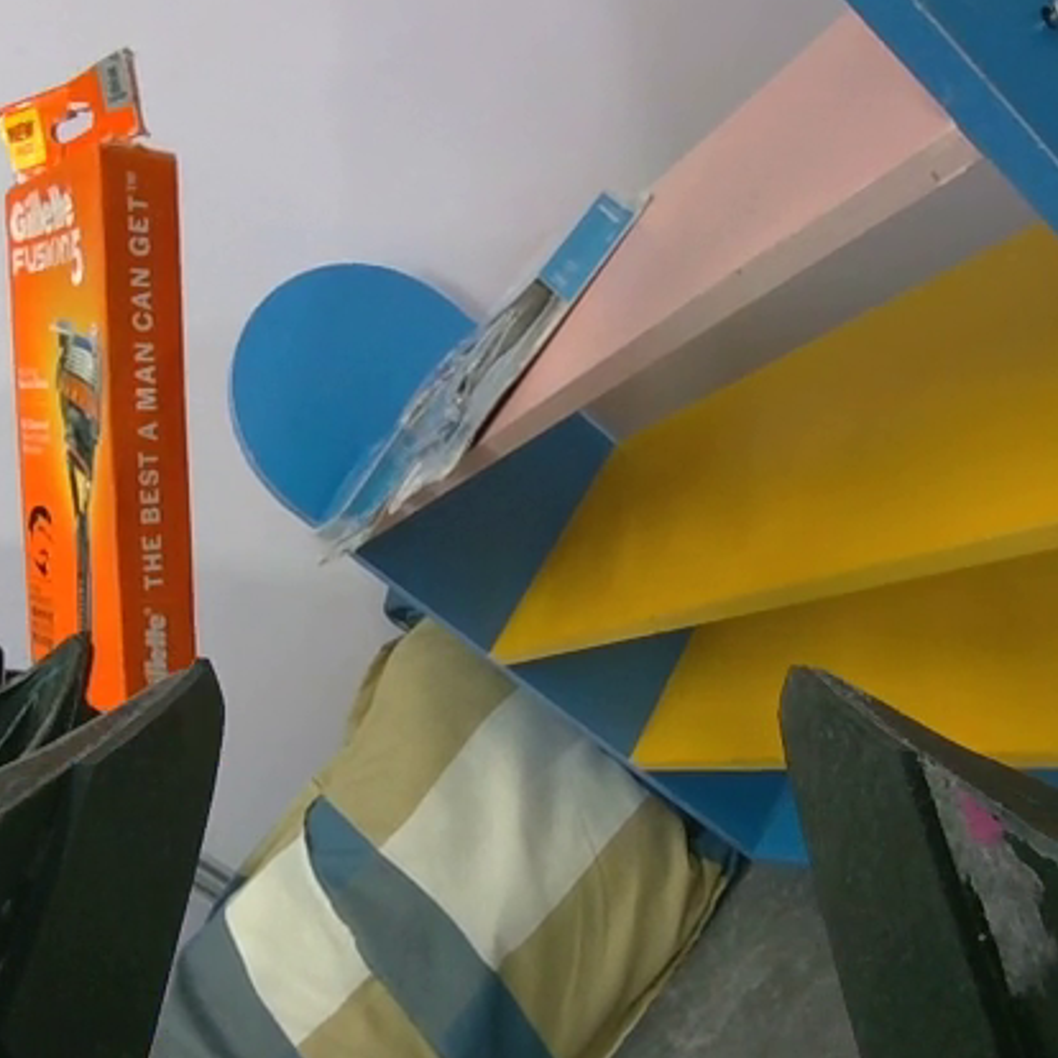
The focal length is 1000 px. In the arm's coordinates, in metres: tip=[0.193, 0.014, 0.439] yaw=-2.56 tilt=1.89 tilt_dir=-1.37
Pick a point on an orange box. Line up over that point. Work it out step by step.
Orange box: pixel (93, 231)
Where the gripper would land: below the image
Gap right in the image: about -0.039 m
Gap up in the image: about 0.183 m
Image right, in the arm's axes = (cos(yaw), sin(yaw)) = (cos(-2.56), sin(-2.56)) = (-0.836, -0.549)
Image up, in the arm's axes = (-sin(yaw), cos(yaw)) = (0.549, -0.836)
Move = gap right * image right + gap up * image up = -0.039 * (-0.836, -0.549) + 0.183 * (0.549, -0.836) = (0.133, -0.132) m
New position = tip + move = (0.193, 0.014) + (0.133, -0.132) = (0.326, -0.118) m
Length of the move = sqrt(0.133^2 + (-0.132)^2) = 0.187 m
Lined up already (within 0.02 m)? 0.187 >= 0.02, so no
